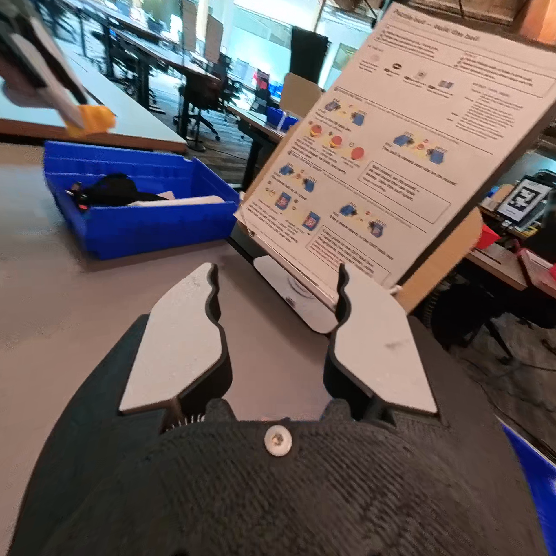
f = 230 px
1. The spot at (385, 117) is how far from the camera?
35.7 centimeters.
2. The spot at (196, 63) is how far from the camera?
317.3 centimeters.
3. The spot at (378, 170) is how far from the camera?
35.3 centimeters.
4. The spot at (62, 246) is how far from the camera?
37.5 centimeters.
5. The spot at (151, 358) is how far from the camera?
7.2 centimeters.
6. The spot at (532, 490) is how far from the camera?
27.6 centimeters.
